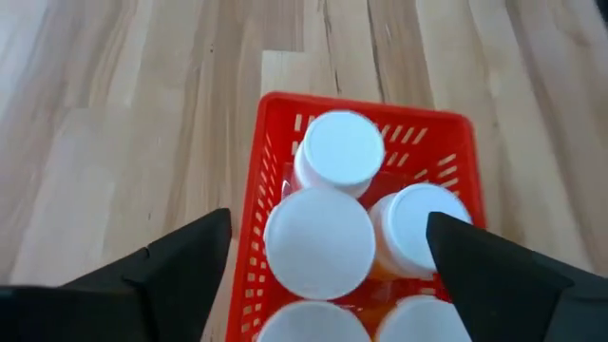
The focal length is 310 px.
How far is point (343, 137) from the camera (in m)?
0.14
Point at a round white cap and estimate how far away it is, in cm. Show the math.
Position in the image: (423, 199)
Endpoints: (396, 261), (446, 190)
Size in the image = √((446 − 396)² + (261 − 190)²) = 87 px
Real size ≈ 3.7 cm
Distance from the camera = focal length × real size / size in the image = 310 × 3.7 / 87 = 13.2 cm
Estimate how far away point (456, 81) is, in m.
0.24
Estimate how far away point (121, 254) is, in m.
0.18
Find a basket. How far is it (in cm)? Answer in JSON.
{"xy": [429, 142], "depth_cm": 18.0}
